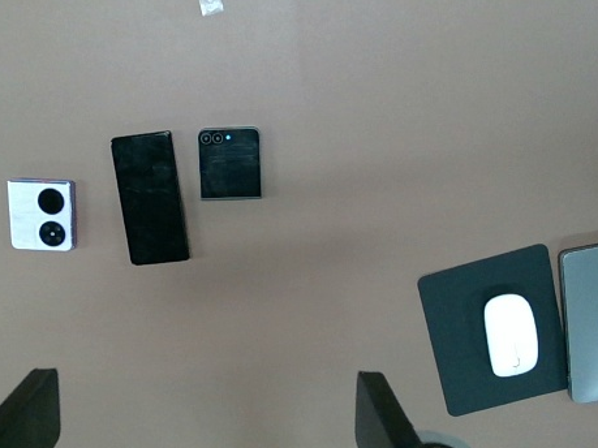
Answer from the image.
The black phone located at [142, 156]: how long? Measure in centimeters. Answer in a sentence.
The length of the black phone located at [142, 156] is about 15 centimeters.
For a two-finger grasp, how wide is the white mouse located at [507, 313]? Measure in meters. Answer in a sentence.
The estimated width of the white mouse located at [507, 313] is 0.06 meters.
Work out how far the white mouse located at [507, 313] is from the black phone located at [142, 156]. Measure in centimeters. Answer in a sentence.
Measured in 3D, the distance from the white mouse located at [507, 313] to the black phone located at [142, 156] is 48 centimeters.
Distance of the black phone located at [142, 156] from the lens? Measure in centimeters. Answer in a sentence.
The camera sees the black phone located at [142, 156] at a depth of 59 centimeters.
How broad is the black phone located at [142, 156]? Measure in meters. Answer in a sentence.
The black phone located at [142, 156] is approximately 0.07 meters in width.
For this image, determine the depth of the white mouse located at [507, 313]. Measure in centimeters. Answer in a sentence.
The estimated depth of the white mouse located at [507, 313] from the camera is 61 centimeters.
